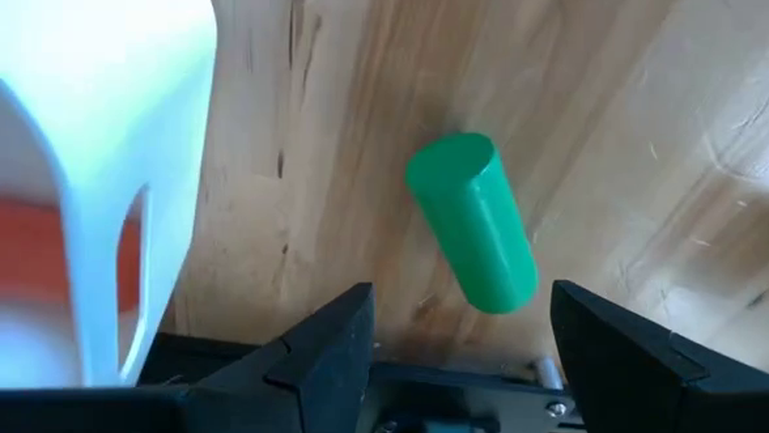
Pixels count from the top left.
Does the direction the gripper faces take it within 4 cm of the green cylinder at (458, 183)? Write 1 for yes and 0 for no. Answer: 1
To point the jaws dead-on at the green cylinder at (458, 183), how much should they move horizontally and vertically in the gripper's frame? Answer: 0.1 cm left / 2.2 cm up
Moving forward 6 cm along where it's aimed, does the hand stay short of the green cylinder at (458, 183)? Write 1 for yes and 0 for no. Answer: 0
